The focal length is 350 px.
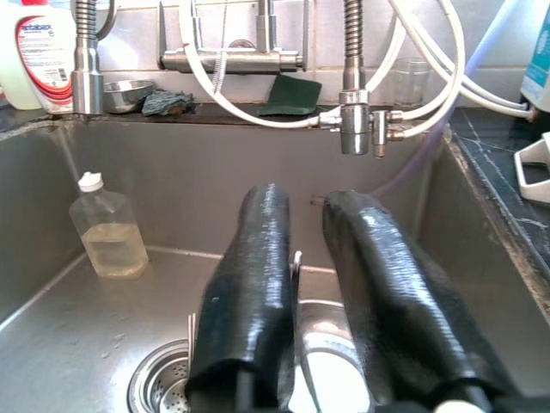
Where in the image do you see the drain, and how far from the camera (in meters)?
(162, 391), 0.372 meters

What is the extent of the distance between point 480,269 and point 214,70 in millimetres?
355

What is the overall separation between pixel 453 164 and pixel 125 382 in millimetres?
415

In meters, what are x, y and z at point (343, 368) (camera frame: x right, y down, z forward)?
(0.075, 0.177, 0.358)

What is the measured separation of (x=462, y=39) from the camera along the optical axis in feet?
0.903

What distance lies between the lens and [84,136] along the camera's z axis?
0.505 metres

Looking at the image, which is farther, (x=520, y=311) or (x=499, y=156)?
(x=499, y=156)

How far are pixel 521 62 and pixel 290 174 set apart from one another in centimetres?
28.3

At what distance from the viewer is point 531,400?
0.060m

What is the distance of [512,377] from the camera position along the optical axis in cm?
16.9

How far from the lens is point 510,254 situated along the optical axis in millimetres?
186

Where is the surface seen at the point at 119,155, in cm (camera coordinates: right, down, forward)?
(-22.7, -6.9, 50.6)

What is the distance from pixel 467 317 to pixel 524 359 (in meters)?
0.131

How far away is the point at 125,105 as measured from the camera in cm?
47.2

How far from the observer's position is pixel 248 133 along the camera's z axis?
0.435m

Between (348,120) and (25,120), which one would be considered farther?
(25,120)

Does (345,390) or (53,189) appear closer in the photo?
(345,390)

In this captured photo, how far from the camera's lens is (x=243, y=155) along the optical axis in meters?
0.452
